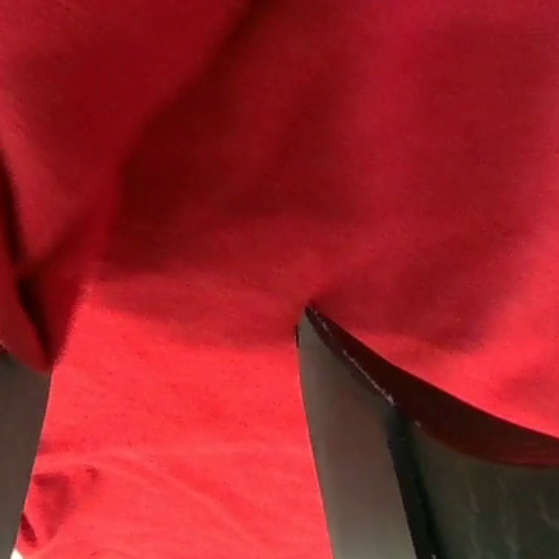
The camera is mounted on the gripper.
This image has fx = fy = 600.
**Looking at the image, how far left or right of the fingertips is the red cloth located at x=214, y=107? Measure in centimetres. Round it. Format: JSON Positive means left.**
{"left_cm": -1}

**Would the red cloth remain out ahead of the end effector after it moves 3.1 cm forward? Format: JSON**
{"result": false}

